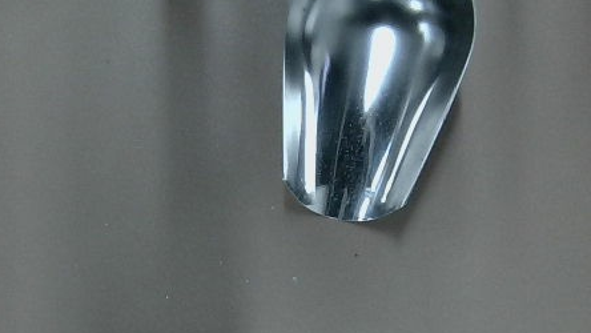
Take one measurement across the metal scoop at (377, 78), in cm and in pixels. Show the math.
True size ≈ 9.3 cm
Endpoints: (284, 78), (461, 78)
Apparent size = 461 − 284 = 177 px
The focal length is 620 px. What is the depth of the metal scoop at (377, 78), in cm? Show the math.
Depth = focal length × true size / apparent size = 620 × 9.3 / 177 = 32.6 cm
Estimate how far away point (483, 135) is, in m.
0.352
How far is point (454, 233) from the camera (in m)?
0.352
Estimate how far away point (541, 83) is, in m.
0.351
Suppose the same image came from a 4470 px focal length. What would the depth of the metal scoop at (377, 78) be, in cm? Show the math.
Depth = focal length × true size / apparent size = 4470 × 9.3 / 177 = 234.9 cm
